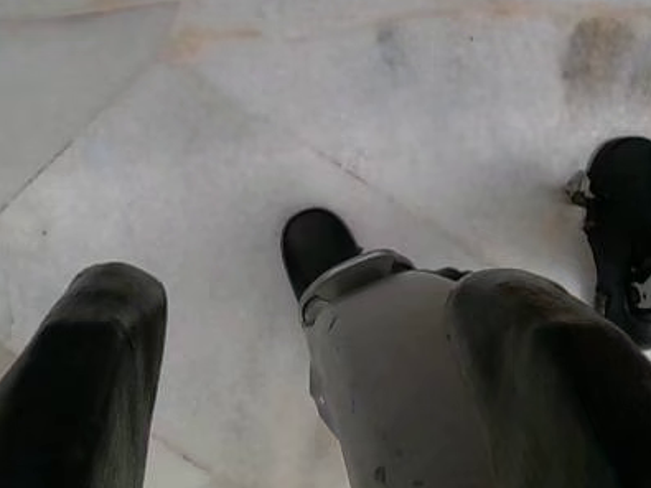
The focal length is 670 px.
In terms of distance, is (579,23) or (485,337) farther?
(579,23)

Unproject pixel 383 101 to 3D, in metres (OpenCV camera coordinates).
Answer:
(0.052, -0.129, 0.619)

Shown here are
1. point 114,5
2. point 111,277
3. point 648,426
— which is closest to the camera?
point 648,426

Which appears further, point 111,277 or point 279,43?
point 279,43

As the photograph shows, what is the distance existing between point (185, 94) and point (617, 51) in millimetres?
390

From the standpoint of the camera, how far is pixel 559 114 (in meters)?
0.63

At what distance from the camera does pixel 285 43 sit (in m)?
0.61

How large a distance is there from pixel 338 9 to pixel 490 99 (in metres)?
0.16

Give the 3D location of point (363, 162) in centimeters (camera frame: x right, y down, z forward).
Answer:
(3.4, -7.4, 62.2)

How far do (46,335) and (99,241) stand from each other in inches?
22.33

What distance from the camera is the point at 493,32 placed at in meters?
0.62

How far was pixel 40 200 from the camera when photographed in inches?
23.71

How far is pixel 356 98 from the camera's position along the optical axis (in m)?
0.62

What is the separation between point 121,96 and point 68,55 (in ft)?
0.20

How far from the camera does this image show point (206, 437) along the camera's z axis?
63.3 cm

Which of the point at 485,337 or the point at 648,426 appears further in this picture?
the point at 485,337

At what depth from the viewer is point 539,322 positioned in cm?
8.1

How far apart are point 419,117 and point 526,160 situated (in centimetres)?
10.5

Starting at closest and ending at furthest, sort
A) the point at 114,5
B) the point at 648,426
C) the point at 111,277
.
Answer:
the point at 648,426
the point at 111,277
the point at 114,5

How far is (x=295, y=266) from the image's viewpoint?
0.60 metres

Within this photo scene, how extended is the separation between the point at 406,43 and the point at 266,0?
13.1cm

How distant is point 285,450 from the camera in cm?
63.8

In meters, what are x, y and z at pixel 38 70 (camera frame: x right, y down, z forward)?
(-0.259, -0.157, 0.592)
